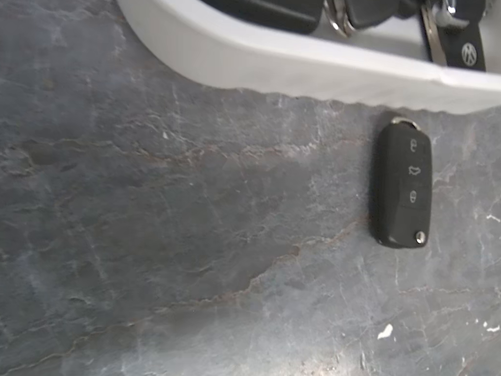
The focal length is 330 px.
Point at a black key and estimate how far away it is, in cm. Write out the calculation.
Location: (400, 198)
Edge pixels: (399, 247), (404, 118)
Apparent size = sqrt((404 - 399)**2 + (247 - 118)**2) = 129 px
Actual size ~ 6.9 cm
Distance from the camera = focal length * actual size / apparent size = 330 * 6.9 / 129 = 17.7 cm
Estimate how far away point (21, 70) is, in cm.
12.1
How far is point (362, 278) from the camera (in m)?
0.186
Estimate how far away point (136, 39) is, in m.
0.138
